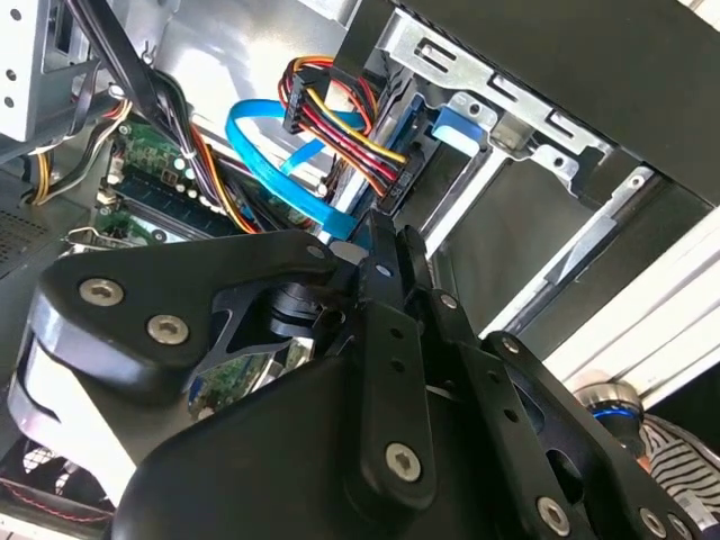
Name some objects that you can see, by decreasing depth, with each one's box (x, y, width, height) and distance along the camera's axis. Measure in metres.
- green circuit board: [190, 342, 116, 78], 0.444 m
- green circuit board: [94, 209, 67, 36], 0.349 m
- green circuit board: [123, 123, 58, 55], 0.319 m
- blue flat cable: [280, 140, 45, 34], 0.260 m
- multicolored power cable: [278, 56, 128, 140], 0.166 m
- blue flat cable: [226, 100, 133, 140], 0.164 m
- metal drive bracket: [378, 9, 233, 146], 0.132 m

